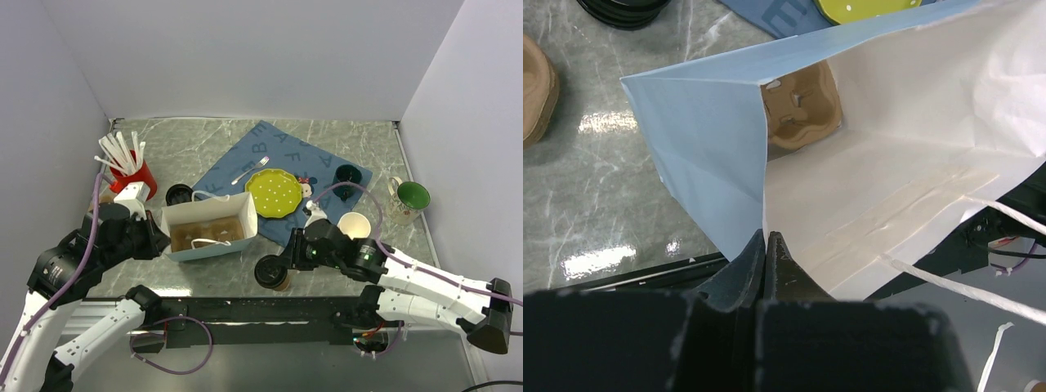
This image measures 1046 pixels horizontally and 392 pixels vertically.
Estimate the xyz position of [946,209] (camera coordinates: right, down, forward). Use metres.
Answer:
(0.113, 0.008, 0.222)

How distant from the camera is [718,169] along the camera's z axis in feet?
0.500

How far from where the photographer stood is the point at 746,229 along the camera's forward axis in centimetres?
14.8

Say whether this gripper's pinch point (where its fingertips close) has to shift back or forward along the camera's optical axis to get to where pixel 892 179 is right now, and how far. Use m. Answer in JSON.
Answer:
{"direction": "forward", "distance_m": 0.126}

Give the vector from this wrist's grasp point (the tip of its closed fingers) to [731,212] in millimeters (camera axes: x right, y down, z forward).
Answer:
(-19, -11, 8)

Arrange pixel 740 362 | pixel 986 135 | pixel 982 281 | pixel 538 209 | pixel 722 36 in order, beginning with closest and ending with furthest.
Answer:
pixel 740 362, pixel 986 135, pixel 538 209, pixel 722 36, pixel 982 281

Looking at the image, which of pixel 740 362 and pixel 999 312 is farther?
pixel 999 312

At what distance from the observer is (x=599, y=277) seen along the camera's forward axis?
0.351 meters

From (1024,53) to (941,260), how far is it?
1.255ft

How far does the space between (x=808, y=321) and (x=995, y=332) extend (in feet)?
2.337

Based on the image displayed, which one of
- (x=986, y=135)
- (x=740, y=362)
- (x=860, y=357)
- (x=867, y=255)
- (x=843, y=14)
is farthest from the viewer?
(x=843, y=14)

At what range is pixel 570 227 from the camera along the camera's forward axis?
0.339 m

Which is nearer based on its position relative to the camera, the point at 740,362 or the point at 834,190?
the point at 740,362

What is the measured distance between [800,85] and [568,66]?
24.3 cm

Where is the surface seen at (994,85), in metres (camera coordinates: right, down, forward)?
(0.154, -0.082, 0.231)

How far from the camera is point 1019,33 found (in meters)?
0.208

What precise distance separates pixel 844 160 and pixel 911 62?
0.345 feet

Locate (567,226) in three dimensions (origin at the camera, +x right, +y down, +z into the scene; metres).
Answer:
(-0.230, 0.030, 0.337)

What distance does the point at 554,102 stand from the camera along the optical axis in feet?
0.945

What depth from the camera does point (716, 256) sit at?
39.6cm

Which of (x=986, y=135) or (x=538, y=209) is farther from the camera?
(x=538, y=209)

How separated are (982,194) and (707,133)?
0.194m

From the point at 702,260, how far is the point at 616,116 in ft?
0.623

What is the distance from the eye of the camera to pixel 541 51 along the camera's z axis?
26.8 cm

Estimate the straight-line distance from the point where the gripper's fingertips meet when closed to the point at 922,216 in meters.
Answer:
0.129

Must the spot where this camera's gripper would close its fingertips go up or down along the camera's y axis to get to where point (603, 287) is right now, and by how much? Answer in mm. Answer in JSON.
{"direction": "down", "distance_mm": 81}

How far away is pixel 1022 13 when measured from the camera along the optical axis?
8.02 inches
